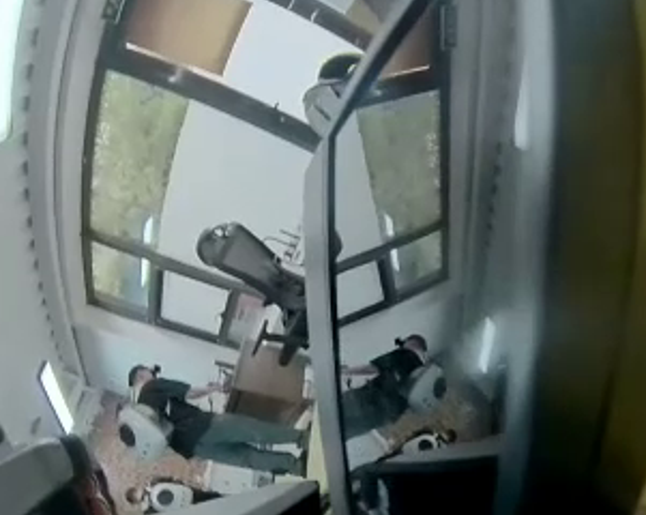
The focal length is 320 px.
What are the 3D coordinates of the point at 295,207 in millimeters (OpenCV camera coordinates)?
(-236, -420, 2849)

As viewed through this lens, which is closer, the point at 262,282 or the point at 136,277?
the point at 262,282

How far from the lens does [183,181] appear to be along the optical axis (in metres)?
2.804

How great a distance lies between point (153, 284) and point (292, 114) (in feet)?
7.978

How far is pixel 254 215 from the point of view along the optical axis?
2.967 meters

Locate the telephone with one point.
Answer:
[541, 217]

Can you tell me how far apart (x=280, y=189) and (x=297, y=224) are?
0.348 metres

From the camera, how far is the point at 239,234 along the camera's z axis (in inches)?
73.19

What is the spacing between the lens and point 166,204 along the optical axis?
116.83 inches

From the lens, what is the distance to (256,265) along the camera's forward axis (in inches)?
72.58

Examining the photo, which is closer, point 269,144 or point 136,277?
point 269,144

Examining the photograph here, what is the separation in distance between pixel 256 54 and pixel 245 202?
1158 millimetres

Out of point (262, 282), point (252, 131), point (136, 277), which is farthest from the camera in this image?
point (136, 277)

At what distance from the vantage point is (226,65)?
7.178ft

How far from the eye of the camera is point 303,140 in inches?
97.17

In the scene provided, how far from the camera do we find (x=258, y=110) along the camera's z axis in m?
2.369

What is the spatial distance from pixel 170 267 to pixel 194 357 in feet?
3.561

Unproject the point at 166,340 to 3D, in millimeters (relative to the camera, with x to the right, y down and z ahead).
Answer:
(-1883, 887, 3820)
